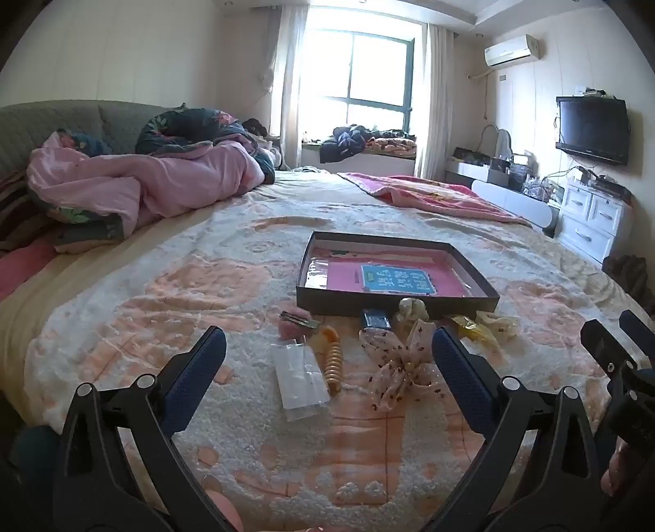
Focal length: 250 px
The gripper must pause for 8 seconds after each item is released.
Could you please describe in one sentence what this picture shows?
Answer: Two black gripper devices extend over a bed on which a shallow tray and several small items have been placed, in a bedroom with a bright window.
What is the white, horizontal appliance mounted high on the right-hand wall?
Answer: An air conditioner
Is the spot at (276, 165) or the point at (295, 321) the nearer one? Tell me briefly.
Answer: The point at (295, 321) is in front.
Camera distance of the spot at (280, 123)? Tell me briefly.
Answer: 245.5 cm.
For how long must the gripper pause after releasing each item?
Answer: The gripper must pause for 8 seconds.
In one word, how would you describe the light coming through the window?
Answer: Bright
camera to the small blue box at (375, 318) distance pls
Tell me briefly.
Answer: Its depth is about 28.5 cm.
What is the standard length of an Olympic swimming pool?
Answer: An Olympic swimming pool is 50 metres long.
